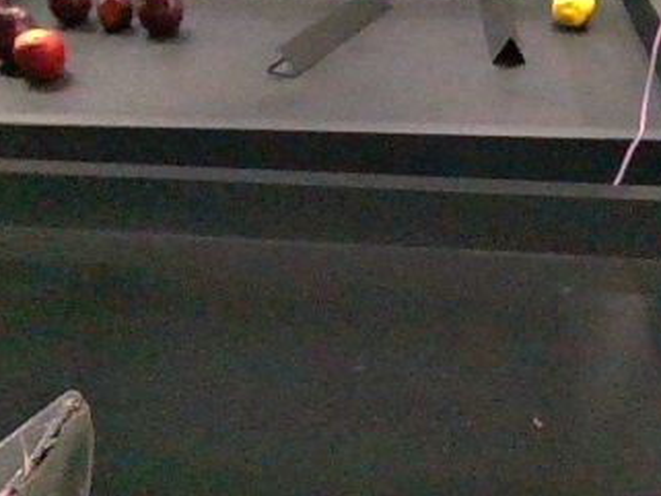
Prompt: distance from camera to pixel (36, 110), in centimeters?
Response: 113.4 cm

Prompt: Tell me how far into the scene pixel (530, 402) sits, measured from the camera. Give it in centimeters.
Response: 64.8 cm

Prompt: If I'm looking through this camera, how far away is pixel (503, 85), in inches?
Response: 44.7 in

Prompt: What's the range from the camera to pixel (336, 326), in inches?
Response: 28.9 in

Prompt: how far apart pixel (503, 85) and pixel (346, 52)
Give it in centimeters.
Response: 26.2 cm

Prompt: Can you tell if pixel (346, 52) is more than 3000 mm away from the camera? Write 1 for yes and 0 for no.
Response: 0

